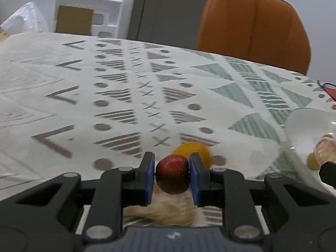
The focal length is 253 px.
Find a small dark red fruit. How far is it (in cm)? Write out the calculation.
Location: (173, 173)
Edge pixels: (172, 155), (172, 194)
Size in the image = 194 - 155 = 39 px
True size ≈ 2.1 cm
Distance = focal length × true size / size in the image = 253 × 2.1 / 39 = 13.6 cm
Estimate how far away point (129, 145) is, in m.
0.261
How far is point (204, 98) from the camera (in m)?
0.374
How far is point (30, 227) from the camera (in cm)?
5.5
